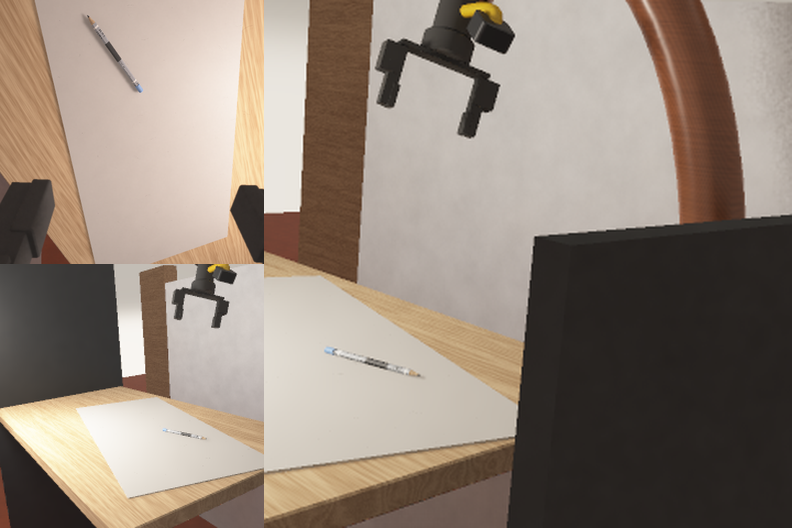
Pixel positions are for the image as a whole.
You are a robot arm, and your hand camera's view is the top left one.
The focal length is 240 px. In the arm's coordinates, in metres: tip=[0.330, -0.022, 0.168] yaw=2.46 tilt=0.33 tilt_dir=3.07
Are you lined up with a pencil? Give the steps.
Pencil: at (115, 54)
Going straight down, the gripper lands at: (77, 87)
Gap right in the image ≈ 0.051 m
Gap up in the image ≈ 0.045 m
Image right, in the arm's axes = (cos(yaw), sin(yaw)) = (cos(2.46), sin(2.46)) = (-0.777, 0.630)
Image up, in the arm's axes = (-sin(yaw), cos(yaw)) = (-0.630, -0.777)
Move = gap right × image right + gap up × image up = 0.051 × (-0.777, 0.630) + 0.045 × (-0.630, -0.777) = (-0.068, -0.003) m
New position = tip + move = (0.330, -0.022) + (-0.068, -0.003) = (0.262, -0.025) m
Length of the move = √((-0.068)² + (-0.003)²) = 0.068 m
Lined up (within 0.02 m)? 0.068 ≥ 0.02, so no
